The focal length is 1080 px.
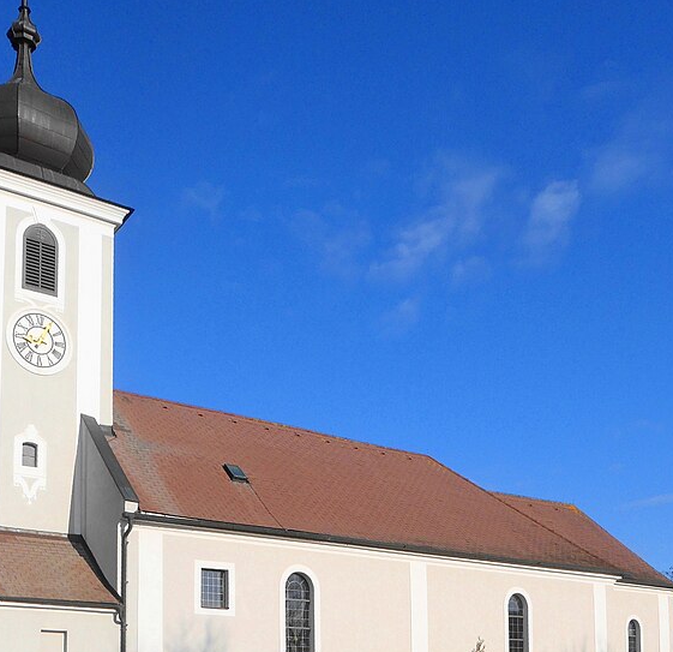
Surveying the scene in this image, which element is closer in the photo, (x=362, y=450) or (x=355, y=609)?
(x=355, y=609)

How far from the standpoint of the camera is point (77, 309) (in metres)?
25.7

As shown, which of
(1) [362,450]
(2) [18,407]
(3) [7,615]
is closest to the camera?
(3) [7,615]

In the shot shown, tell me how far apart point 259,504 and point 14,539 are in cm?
585

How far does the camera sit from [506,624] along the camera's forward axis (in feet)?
97.0

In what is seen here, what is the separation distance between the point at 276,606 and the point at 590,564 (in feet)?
38.7

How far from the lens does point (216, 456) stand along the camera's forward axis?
26.9 m

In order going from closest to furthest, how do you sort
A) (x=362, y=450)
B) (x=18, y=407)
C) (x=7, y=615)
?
(x=7, y=615)
(x=18, y=407)
(x=362, y=450)

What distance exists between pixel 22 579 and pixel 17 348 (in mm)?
5690

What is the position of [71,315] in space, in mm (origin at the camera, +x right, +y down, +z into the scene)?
(-6362, -264, 25541)

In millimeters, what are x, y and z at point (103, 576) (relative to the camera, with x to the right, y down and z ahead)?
(-4998, 5391, 22653)

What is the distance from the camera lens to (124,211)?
2681 centimetres

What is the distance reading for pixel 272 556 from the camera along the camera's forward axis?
81.2 feet

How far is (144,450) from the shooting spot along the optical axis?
25357mm

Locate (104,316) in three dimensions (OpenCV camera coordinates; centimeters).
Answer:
(-568, -24, 2619)

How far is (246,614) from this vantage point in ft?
78.4

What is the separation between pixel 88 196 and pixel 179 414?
6149 mm

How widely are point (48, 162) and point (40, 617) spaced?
11345 mm

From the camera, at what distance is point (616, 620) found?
3354 cm

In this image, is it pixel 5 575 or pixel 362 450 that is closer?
pixel 5 575

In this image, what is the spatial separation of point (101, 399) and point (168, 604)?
18.2 ft

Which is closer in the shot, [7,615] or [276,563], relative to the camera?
[7,615]

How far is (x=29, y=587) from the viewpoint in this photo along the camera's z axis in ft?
69.0
